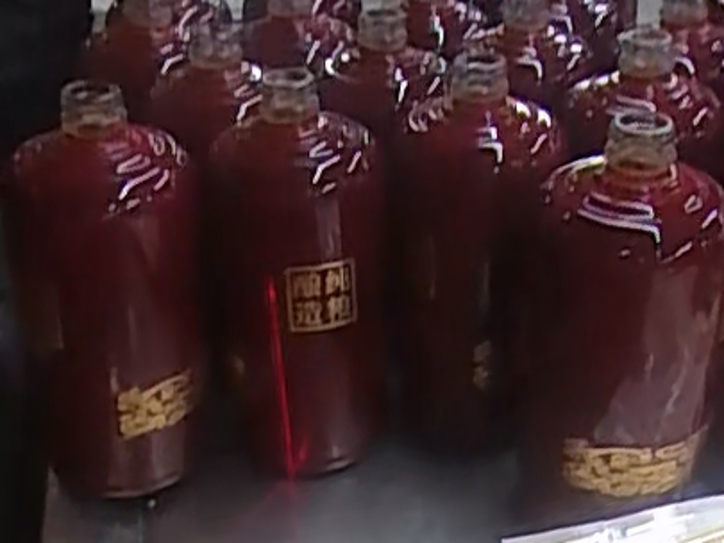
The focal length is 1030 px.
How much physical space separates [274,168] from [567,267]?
140mm

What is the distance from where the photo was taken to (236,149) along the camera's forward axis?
0.48 meters

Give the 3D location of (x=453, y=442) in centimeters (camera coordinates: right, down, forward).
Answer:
(4.6, 8.6, 51.7)

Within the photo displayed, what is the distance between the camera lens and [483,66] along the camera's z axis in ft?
1.55

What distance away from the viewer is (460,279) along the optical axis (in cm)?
53.5

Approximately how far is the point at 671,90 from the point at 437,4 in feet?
0.62

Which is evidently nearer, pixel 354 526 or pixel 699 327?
pixel 699 327

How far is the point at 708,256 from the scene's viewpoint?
395mm

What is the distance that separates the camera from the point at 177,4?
2.262 ft

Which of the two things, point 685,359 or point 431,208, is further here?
point 431,208

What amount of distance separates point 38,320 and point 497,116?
0.22 meters

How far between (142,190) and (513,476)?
0.22 m

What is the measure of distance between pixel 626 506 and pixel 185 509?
0.705 ft

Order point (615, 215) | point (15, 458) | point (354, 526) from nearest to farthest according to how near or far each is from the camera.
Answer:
point (615, 215) < point (354, 526) < point (15, 458)

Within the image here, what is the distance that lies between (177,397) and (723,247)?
9.72 inches

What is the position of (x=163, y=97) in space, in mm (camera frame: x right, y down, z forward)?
(-102, -90, 537)

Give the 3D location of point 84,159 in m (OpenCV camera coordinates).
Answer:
(-0.117, -0.047, 0.441)

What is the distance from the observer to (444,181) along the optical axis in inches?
18.66

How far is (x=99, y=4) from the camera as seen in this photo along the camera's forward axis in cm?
126.1

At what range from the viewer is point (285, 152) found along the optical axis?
0.46 meters

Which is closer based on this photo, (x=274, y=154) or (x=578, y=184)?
(x=578, y=184)

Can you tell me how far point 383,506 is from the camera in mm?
491

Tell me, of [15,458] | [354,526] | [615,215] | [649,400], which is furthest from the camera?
[15,458]
